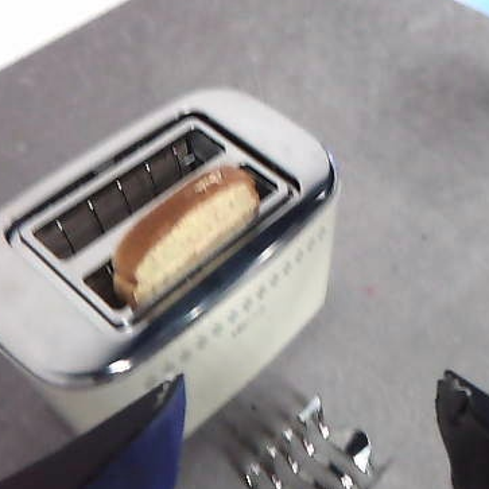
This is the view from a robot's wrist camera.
### Give me the longest visible dimension of the bread. In cm, please. No need to be exact. Reply in plain English.
My estimate is 10 cm.

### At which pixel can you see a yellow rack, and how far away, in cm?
I can't see the yellow rack here.

### Find the toaster and give the pixel.
<264, 311>

